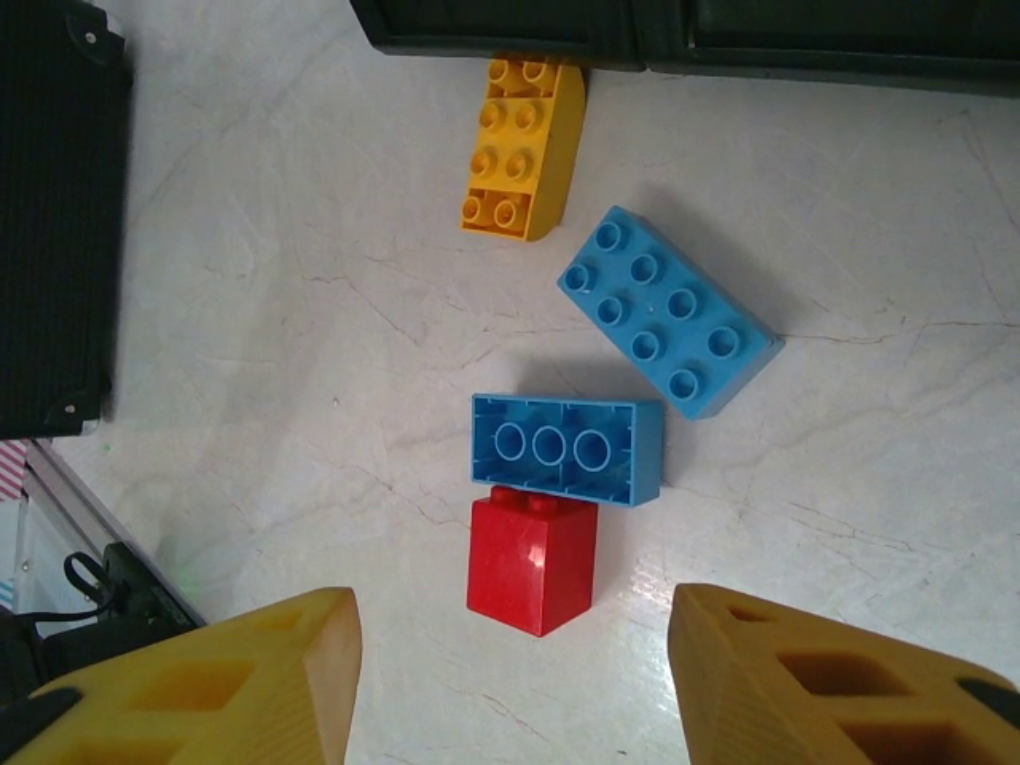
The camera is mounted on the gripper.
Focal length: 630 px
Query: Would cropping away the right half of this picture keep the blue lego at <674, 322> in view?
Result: no
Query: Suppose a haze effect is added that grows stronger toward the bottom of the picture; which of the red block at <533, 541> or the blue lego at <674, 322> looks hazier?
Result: the red block
